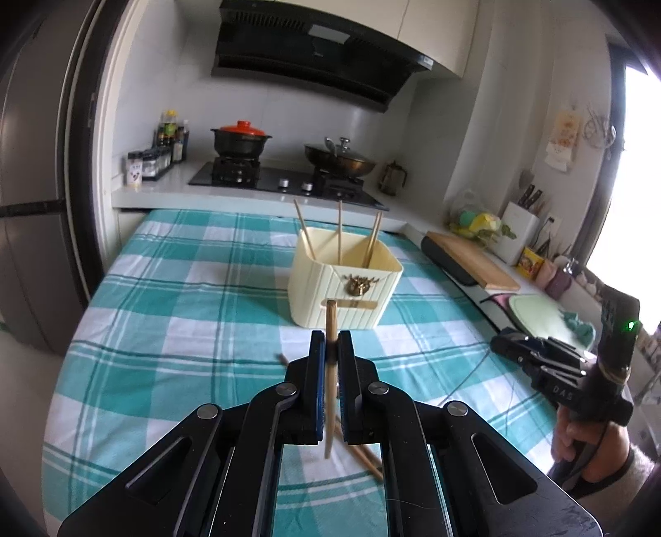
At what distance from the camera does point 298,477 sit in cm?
20.9

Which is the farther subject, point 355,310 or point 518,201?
point 518,201

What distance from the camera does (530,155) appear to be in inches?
31.78

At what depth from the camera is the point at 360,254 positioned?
1.600 ft

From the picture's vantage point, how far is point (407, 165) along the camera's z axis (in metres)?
1.268

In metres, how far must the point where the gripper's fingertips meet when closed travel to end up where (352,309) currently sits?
0.286

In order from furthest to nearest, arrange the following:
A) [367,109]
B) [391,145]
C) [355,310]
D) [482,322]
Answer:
1. [391,145]
2. [367,109]
3. [482,322]
4. [355,310]

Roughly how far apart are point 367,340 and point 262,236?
392 mm

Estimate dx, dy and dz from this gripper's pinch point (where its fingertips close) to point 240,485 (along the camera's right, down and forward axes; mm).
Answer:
(-17, 7, -95)

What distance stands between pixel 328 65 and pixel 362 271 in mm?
1052

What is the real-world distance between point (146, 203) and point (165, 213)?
0.281ft

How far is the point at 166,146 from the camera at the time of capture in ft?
2.770

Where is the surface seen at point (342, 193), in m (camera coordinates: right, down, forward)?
(0.056, -0.334, 1.022)

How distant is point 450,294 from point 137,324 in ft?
2.368

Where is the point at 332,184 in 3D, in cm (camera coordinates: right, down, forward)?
(1.7, -36.9, 100.9)

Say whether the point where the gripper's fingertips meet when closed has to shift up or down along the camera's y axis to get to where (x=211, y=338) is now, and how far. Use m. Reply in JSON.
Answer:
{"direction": "down", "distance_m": 0.061}

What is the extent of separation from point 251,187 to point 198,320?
59.0cm

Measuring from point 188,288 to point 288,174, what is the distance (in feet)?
2.812

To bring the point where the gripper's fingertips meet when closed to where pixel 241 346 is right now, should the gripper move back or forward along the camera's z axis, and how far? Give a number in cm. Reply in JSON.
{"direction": "forward", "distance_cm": 21.8}

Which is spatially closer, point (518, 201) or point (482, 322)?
point (482, 322)

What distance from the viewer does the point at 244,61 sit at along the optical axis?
0.771 meters

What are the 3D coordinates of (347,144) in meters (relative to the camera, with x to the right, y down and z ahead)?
(0.103, -0.702, 1.260)

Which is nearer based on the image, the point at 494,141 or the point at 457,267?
the point at 457,267

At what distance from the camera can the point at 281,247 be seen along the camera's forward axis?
631 millimetres

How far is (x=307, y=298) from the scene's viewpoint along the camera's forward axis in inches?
15.26

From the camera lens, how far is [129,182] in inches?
23.32

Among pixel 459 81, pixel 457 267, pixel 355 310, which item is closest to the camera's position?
pixel 355 310
